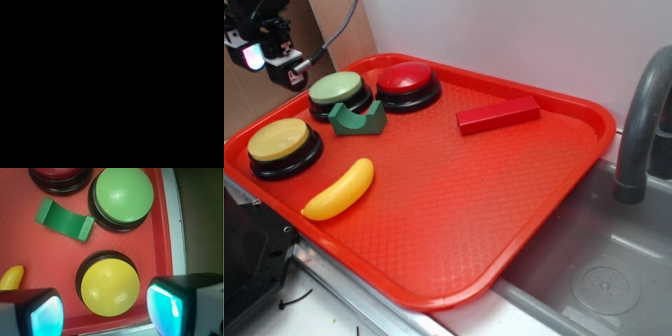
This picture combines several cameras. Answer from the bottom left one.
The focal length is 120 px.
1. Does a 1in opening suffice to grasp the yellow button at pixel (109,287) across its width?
nope
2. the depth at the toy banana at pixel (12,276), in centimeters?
13.6cm or so.
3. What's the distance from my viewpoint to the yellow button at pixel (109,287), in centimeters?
The camera is 13.2cm from the yellow button at pixel (109,287).
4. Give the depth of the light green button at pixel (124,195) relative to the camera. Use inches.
Roughly 5.1in.
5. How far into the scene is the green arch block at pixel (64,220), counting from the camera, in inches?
Looks like 5.6in.
